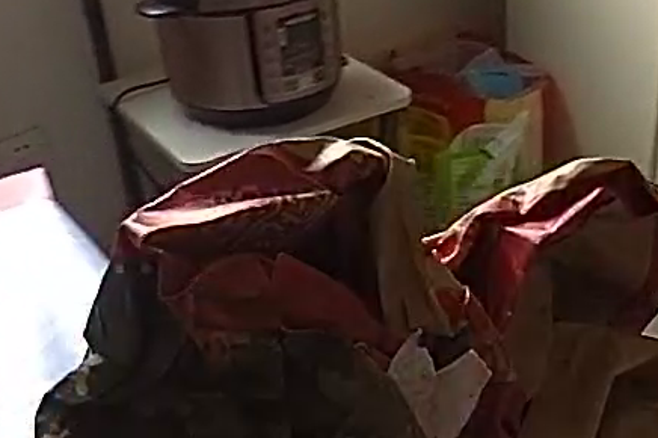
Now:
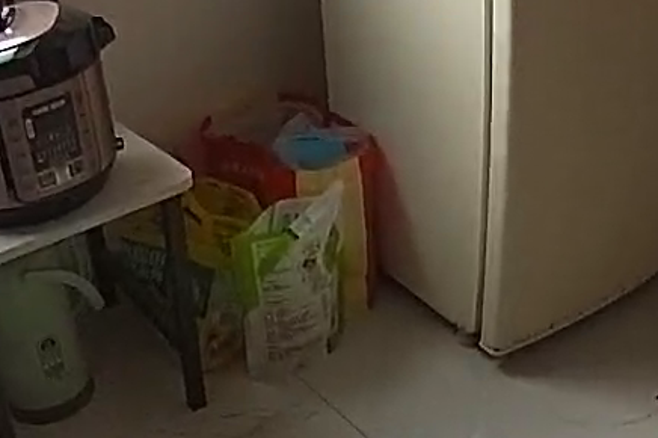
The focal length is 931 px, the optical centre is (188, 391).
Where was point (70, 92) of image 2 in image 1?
[317, 8]
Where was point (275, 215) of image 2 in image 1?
[470, 137]
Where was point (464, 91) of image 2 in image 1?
[643, 39]
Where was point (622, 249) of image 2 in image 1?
out of view
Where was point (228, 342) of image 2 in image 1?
hidden
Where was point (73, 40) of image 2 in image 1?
out of view
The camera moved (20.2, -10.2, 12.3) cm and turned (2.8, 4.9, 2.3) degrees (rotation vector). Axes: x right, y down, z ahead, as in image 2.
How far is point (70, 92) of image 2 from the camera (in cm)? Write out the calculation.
Same point in image 1: (317, 8)
Lens distortion: too large to triangulate
Estimated depth ≈ 113.1 cm
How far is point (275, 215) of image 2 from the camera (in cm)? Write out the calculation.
Same point in image 1: (470, 137)
Lens distortion: too large to triangulate
Estimated depth ≈ 145.4 cm
